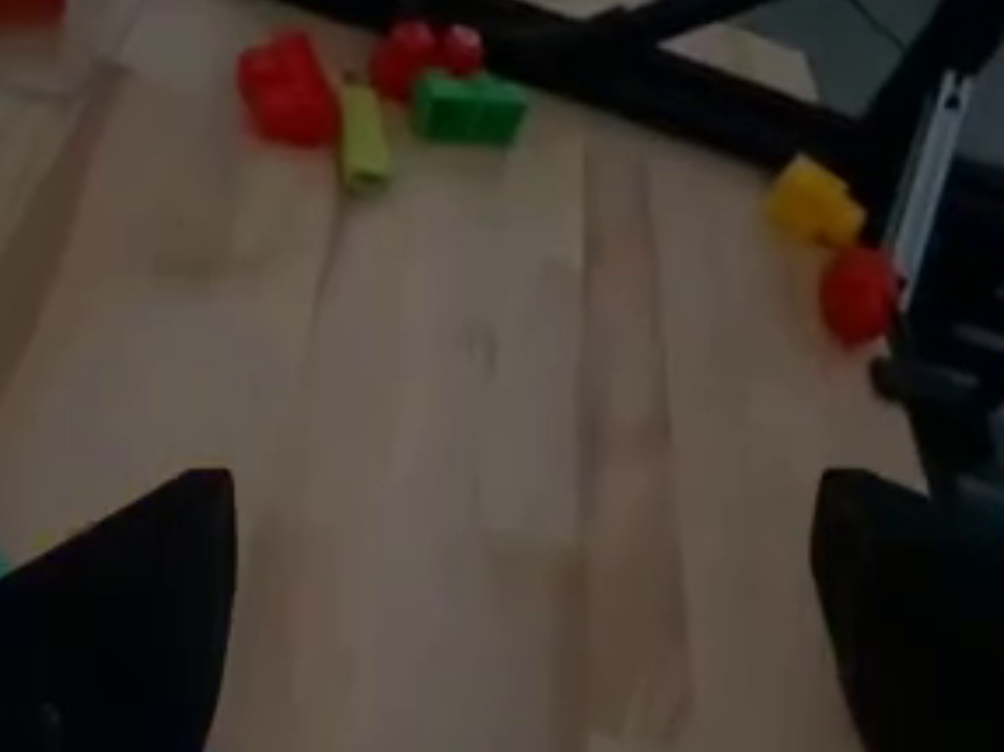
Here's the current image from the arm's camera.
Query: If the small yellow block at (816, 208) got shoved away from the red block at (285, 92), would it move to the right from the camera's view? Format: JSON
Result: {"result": "yes"}
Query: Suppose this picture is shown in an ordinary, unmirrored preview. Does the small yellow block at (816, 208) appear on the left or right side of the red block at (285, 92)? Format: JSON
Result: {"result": "right"}
